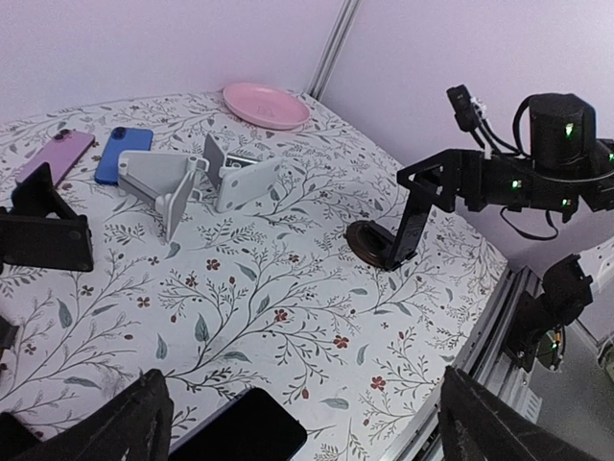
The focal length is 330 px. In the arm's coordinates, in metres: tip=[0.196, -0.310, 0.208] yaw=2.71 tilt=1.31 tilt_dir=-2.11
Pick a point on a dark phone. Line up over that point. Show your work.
Dark phone: at (252, 429)
Where the gripper would land: (217, 458)
Error right in the image: about 0.027 m
Error up in the image: about 0.030 m
Image right, in the arm's axes = (cos(yaw), sin(yaw)) = (cos(2.71), sin(2.71)) = (-0.908, 0.418)
Image up, in the arm's axes = (-sin(yaw), cos(yaw)) = (-0.418, -0.908)
Move = error right * image right + error up * image up = 0.027 * (-0.908, 0.418) + 0.030 * (-0.418, -0.908) = (-0.037, -0.016) m
Goal = tip + move = (0.196, -0.310) + (-0.037, -0.016) = (0.159, -0.326) m
Distance to move = sqrt((-0.037)^2 + (-0.016)^2) = 0.040 m
Lined up already (within 0.02 m)? 0.040 >= 0.02, so no
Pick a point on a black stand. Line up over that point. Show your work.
Black stand: at (36, 240)
Where the gripper would land: (217, 458)
Error right in the image: about -0.217 m
Error up in the image: about 0.138 m
Image right, in the arm's axes = (cos(yaw), sin(yaw)) = (cos(2.71), sin(2.71)) = (-0.908, 0.418)
Image up, in the arm's axes = (-sin(yaw), cos(yaw)) = (-0.418, -0.908)
Move = error right * image right + error up * image up = -0.217 * (-0.908, 0.418) + 0.138 * (-0.418, -0.908) = (0.139, -0.216) m
Goal = tip + move = (0.196, -0.310) + (0.139, -0.216) = (0.335, -0.526) m
Distance to move = sqrt(0.139^2 + (-0.216)^2) = 0.257 m
Lined up already (within 0.02 m)? 0.257 >= 0.02, so no
